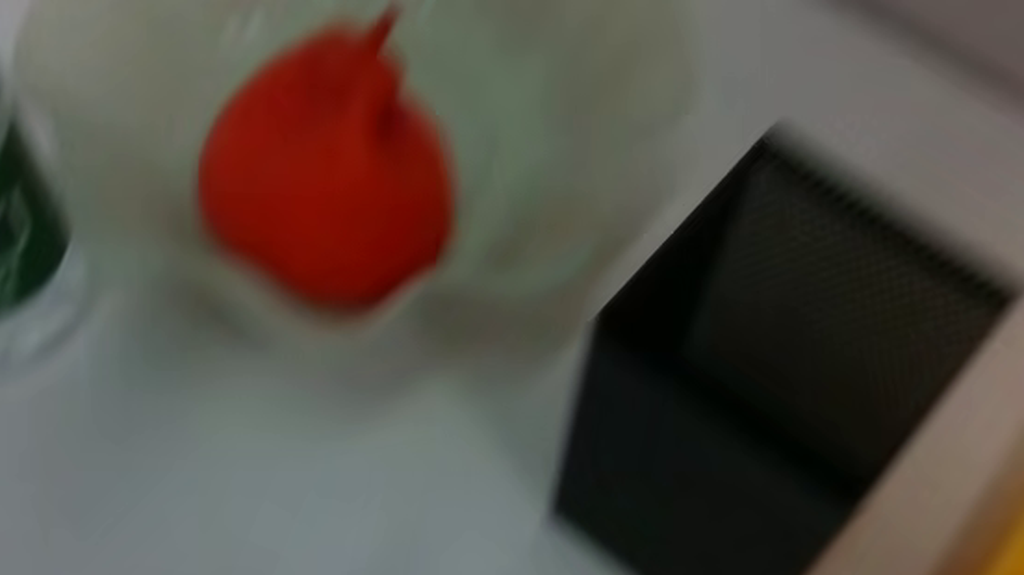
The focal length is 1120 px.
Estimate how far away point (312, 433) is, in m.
0.381
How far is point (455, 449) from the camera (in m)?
0.377
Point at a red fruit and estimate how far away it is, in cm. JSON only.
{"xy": [327, 180], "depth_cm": 34.7}
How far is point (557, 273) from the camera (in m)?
0.403
